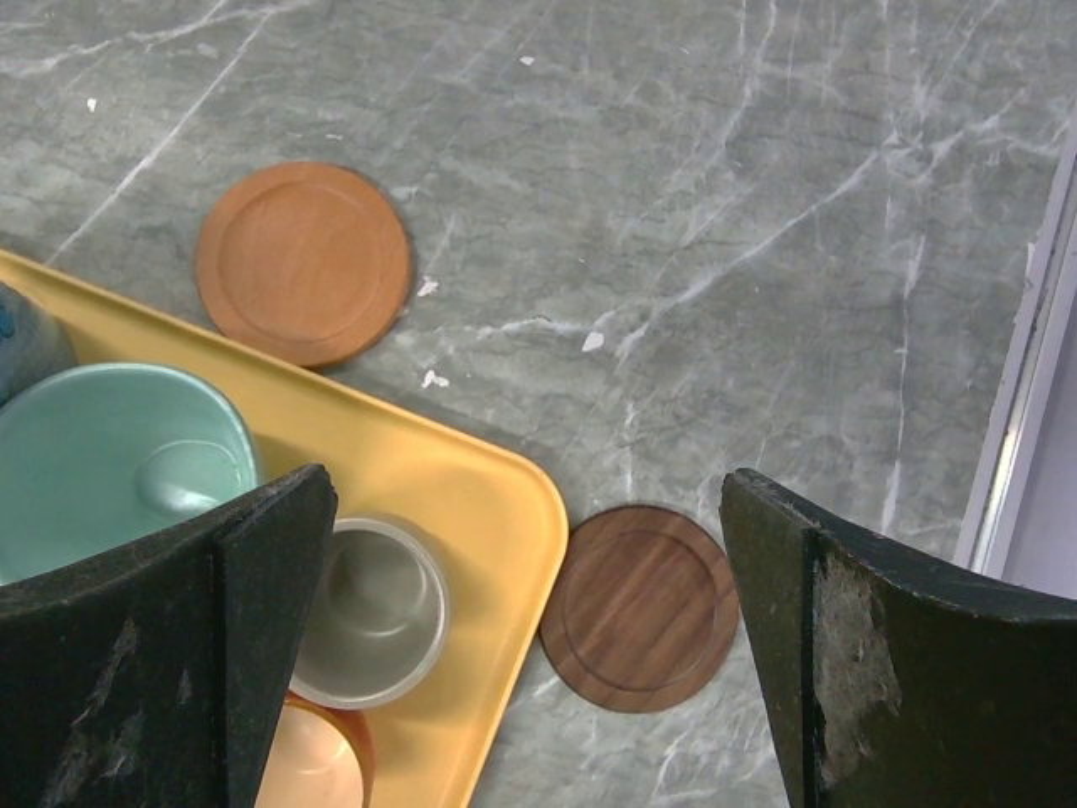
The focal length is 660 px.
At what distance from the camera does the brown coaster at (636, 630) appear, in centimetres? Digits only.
29.1

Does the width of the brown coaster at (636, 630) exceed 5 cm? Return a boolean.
True

